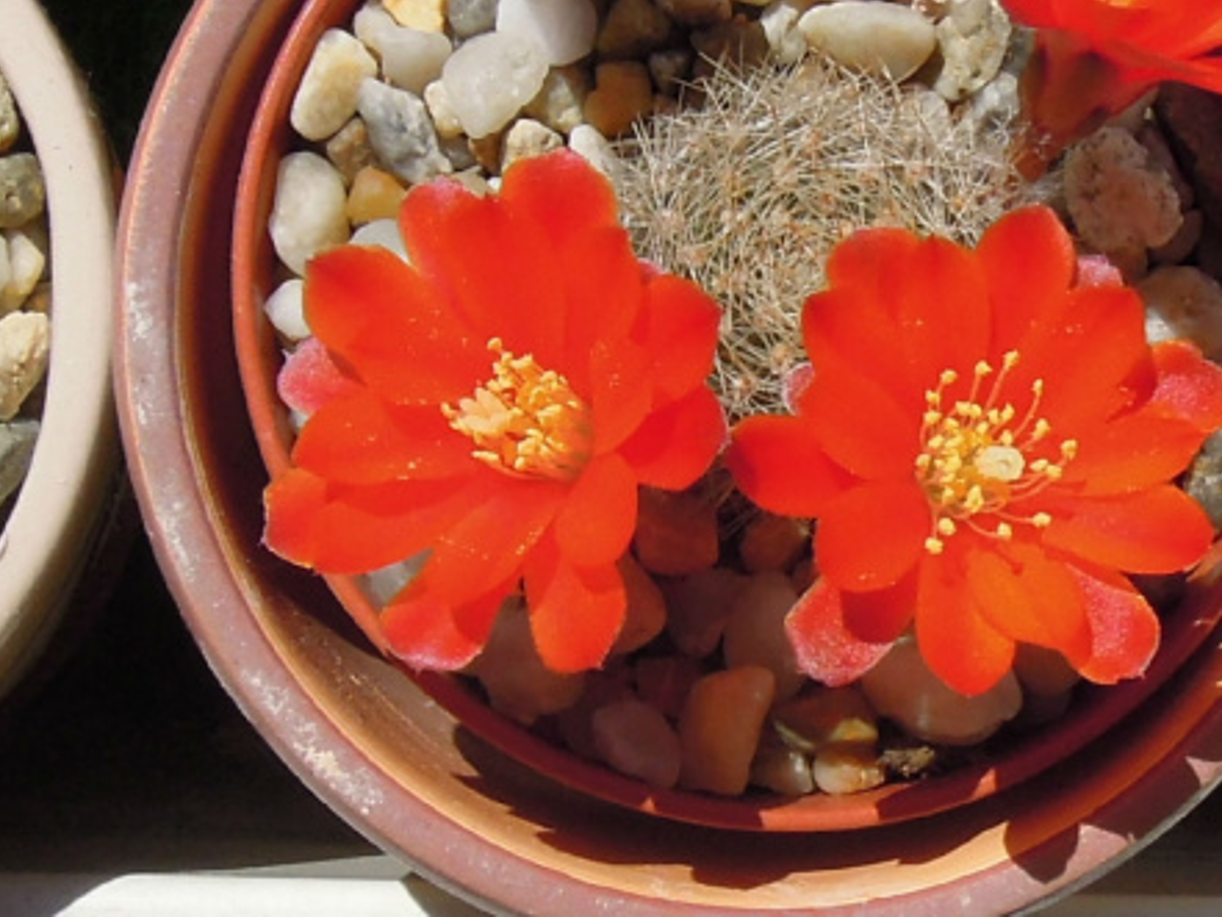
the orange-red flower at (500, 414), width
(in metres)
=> approx. 0.043 m
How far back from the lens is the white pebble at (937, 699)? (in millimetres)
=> approx. 260 mm
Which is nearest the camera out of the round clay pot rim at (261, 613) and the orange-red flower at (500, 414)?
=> the orange-red flower
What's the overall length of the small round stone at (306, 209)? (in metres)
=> approx. 0.012 m
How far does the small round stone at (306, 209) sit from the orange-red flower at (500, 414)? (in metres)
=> approx. 0.052 m
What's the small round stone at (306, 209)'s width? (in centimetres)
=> approx. 0.7 cm
